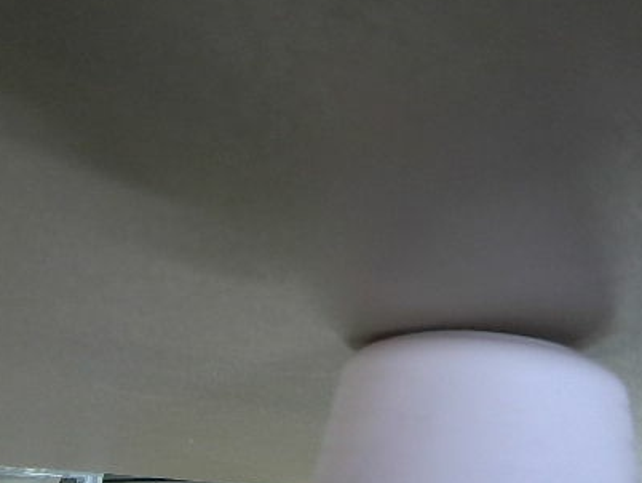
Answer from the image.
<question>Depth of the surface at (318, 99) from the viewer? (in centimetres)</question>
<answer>Roughly 6.5 centimetres.</answer>
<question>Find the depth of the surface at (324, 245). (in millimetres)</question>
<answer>98 millimetres.</answer>
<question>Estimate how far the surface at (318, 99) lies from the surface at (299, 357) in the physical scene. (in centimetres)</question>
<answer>They're about 10.9 centimetres apart.</answer>
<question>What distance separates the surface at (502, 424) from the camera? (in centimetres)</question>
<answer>Maybe 10.7 centimetres.</answer>
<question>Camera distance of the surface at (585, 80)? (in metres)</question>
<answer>About 0.059 metres.</answer>
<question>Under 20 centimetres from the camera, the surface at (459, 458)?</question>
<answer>yep</answer>
